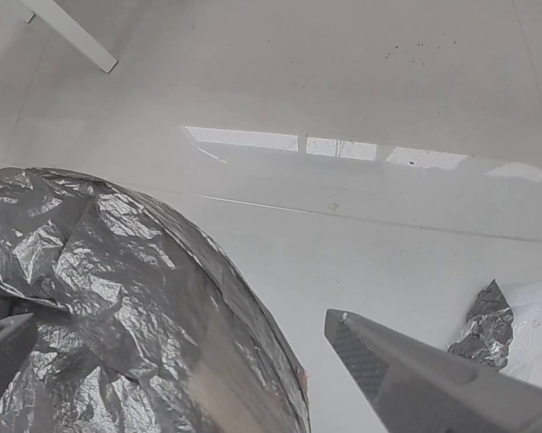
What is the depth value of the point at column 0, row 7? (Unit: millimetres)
452mm
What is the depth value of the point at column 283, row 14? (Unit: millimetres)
368mm
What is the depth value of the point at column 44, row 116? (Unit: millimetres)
387mm
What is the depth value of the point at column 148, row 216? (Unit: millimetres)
103mm
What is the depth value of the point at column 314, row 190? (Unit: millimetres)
339mm
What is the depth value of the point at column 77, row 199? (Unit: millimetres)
98mm
